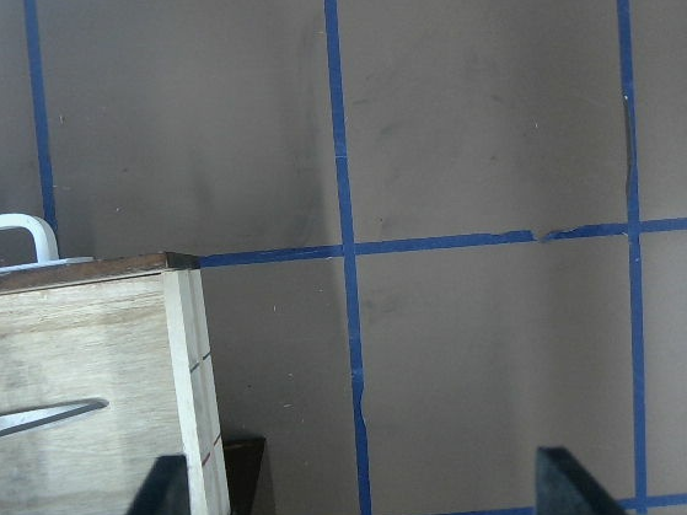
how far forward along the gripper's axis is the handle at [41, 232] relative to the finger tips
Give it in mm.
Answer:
168
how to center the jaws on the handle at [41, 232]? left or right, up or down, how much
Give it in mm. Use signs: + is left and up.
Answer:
(169, 54)
